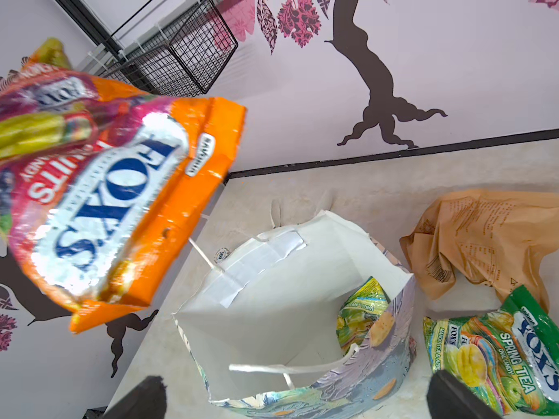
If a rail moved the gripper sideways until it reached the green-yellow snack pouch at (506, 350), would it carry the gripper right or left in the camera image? right
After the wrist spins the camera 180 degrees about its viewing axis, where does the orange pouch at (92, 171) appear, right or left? right
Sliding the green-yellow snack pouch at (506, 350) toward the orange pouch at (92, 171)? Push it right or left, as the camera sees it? left
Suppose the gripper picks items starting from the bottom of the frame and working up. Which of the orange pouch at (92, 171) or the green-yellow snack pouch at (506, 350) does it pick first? the green-yellow snack pouch
